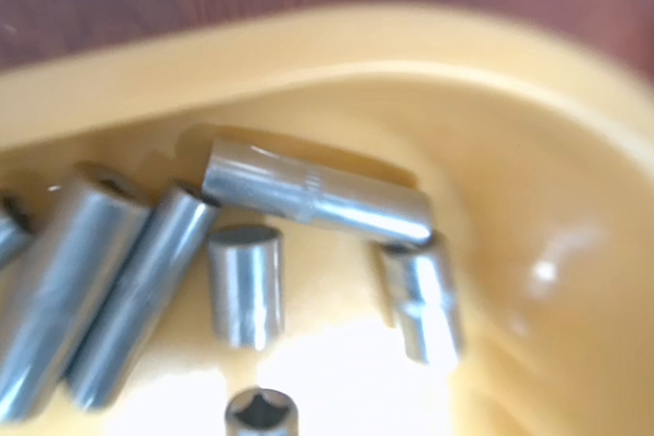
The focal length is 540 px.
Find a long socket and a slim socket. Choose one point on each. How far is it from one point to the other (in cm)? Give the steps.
Long socket: pixel (69, 267), depth: about 10.5 cm
Slim socket: pixel (260, 181), depth: about 11.1 cm
Gap in the image plane: about 4.0 cm
Depth gap = 11.1 - 10.5 = 0.6 cm
Distance = sqrt(gap in the image plane^2 + depth gap^2) = sqrt(4.0^2 + 0.6^2) = 4.0 cm
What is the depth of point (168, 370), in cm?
12.7
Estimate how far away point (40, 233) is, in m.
0.111
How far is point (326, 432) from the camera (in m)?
0.134
